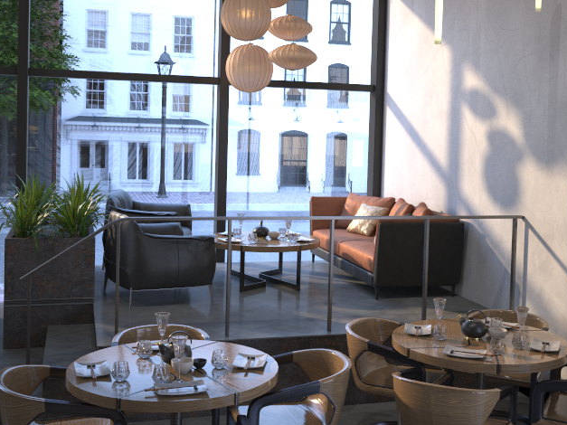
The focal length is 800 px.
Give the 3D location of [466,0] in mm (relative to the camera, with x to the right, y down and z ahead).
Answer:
(1681, -1951, 7198)

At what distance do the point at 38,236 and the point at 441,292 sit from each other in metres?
3.66

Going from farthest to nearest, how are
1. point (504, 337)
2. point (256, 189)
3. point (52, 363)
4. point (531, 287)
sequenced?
point (256, 189), point (531, 287), point (52, 363), point (504, 337)

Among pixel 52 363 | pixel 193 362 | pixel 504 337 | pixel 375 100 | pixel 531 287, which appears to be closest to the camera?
pixel 193 362

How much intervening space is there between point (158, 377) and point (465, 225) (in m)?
4.03

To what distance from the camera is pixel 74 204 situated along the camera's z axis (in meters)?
6.85

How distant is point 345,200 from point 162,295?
275 cm

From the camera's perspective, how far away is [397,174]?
29.0 feet

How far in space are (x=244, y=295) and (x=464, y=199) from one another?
7.14 ft

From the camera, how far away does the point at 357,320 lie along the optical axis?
5.43 meters

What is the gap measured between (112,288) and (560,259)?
3.92 meters

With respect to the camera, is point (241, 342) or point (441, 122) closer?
point (241, 342)

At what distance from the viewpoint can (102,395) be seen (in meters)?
3.87

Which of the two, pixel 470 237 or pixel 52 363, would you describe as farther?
pixel 470 237

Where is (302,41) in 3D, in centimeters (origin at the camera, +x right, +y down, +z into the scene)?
(63, -569, 2634)

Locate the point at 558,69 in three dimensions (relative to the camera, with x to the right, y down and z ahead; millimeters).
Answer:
(2041, -1061, 5794)

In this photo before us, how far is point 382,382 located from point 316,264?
3.80 meters

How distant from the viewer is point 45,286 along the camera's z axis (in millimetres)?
6741

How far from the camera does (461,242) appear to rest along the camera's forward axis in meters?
7.20

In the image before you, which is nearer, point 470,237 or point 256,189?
point 470,237

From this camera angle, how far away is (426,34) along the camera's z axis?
317 inches

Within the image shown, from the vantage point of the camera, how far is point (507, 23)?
21.3ft

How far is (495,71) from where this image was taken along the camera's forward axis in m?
6.70
